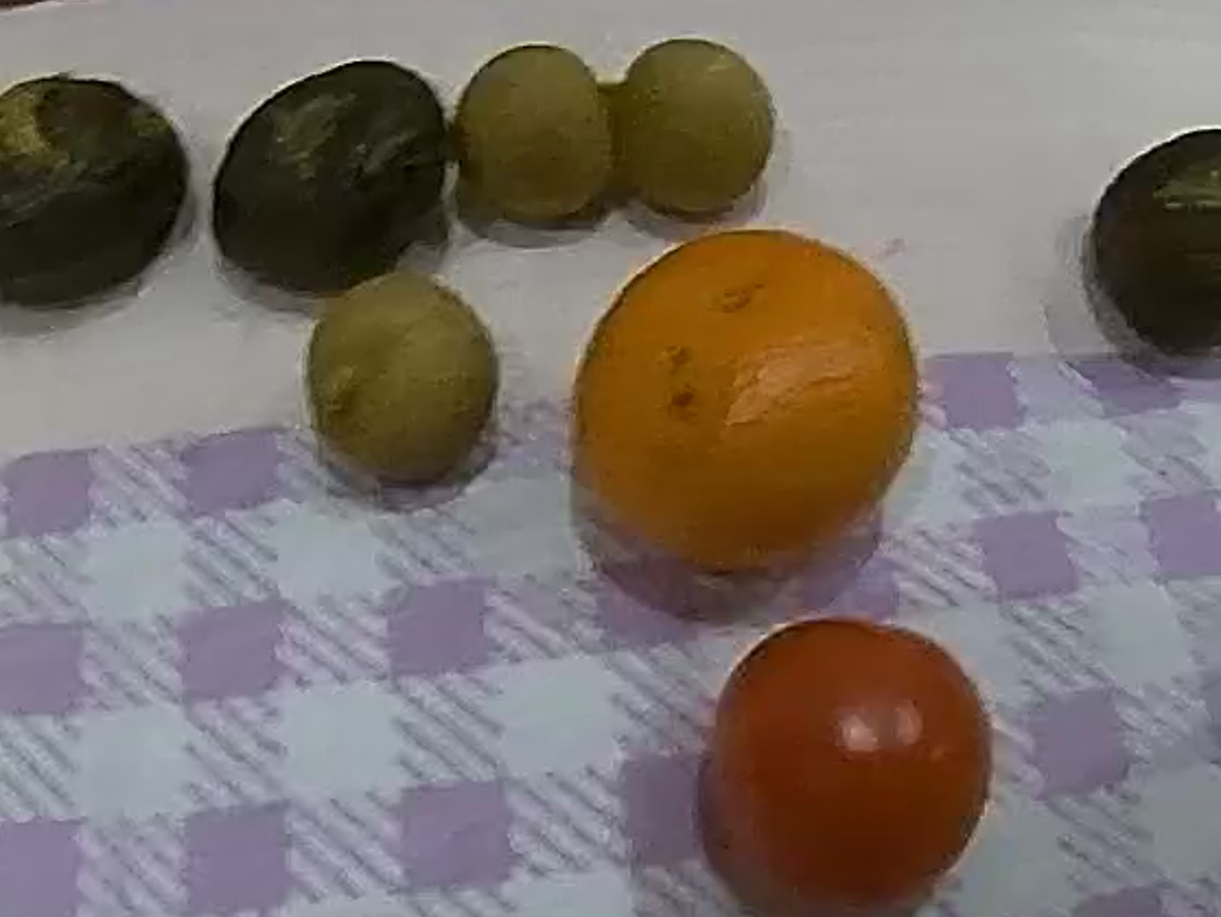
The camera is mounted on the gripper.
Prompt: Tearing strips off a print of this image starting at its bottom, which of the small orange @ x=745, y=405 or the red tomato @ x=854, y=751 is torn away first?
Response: the red tomato

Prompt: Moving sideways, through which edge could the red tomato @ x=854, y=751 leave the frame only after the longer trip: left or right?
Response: left

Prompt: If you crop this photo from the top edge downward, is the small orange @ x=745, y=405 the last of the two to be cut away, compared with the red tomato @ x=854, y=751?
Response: no

